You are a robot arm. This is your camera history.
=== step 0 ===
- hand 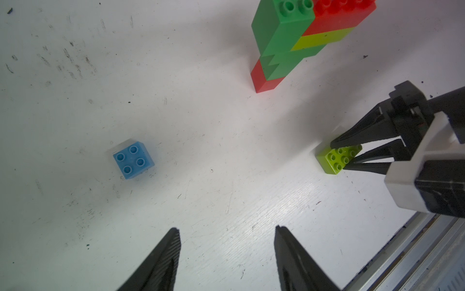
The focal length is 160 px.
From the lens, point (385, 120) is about one hundred ninety-one millimetres away.
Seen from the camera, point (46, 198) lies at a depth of one hundred ninety millimetres.
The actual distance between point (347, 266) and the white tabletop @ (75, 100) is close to four hundred forty-three millimetres.
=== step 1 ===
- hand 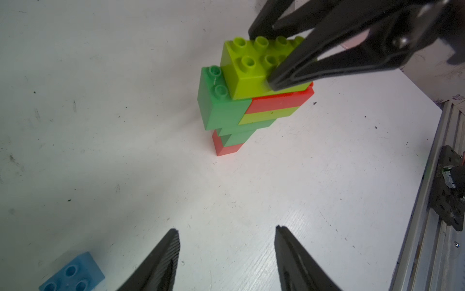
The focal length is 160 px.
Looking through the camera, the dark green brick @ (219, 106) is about one hundred eighteen millimetres away.
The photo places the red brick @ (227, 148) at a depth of two hundred twenty-three millimetres.
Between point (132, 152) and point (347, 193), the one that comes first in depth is point (132, 152).
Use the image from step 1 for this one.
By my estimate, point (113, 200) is one hundred ninety millimetres from the camera.
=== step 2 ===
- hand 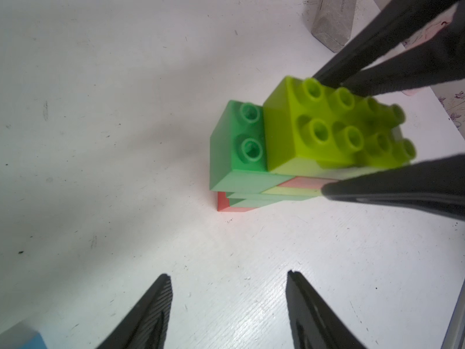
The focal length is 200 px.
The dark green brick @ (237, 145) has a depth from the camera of eighty-three millimetres.
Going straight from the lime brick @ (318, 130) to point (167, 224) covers one hundred sixty-one millimetres.
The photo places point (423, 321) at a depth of two hundred eighty millimetres.
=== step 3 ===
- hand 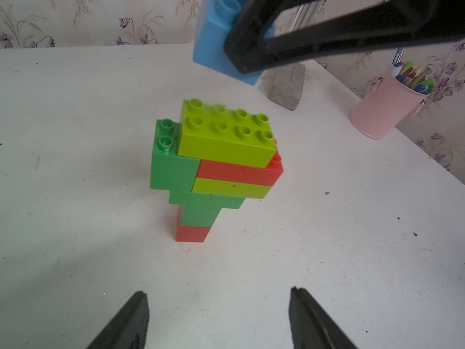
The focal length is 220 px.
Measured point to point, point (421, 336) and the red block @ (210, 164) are three hundred forty-six millimetres apart.
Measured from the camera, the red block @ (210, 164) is one hundred thirty-five millimetres away.
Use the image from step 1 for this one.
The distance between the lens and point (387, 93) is four hundred thirty-six millimetres.
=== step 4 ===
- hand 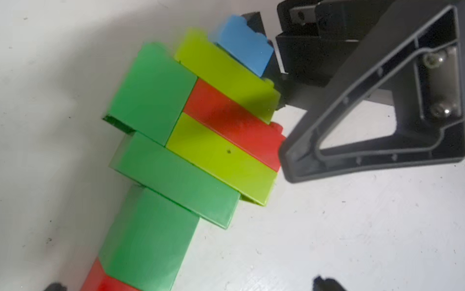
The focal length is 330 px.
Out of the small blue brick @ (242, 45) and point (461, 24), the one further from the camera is the small blue brick @ (242, 45).
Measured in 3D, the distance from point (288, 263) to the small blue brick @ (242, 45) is one hundred forty-six millimetres.
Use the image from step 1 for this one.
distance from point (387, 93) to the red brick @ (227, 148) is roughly four hundred ninety-four millimetres
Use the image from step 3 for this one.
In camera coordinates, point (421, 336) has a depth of two hundred eighty-six millimetres.
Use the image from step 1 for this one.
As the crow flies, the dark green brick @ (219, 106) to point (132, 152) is one hundred fifty-seven millimetres.
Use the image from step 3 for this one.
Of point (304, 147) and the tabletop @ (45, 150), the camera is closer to the tabletop @ (45, 150).
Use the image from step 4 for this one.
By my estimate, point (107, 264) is one hundred fifty-three millimetres from the camera.
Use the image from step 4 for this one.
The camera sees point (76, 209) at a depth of one hundred seventy-four millimetres.
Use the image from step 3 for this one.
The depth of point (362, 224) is three hundred sixty-four millimetres.
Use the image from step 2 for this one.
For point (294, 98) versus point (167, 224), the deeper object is point (167, 224).
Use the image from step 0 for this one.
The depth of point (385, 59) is three hundred seventeen millimetres.
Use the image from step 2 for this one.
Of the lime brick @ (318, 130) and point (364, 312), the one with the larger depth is point (364, 312).
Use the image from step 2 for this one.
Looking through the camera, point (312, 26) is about three hundred sixty-six millimetres away.
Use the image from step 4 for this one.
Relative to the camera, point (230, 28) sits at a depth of one hundred eighty-one millimetres.
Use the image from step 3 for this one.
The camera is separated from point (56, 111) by two hundred ninety-six millimetres.
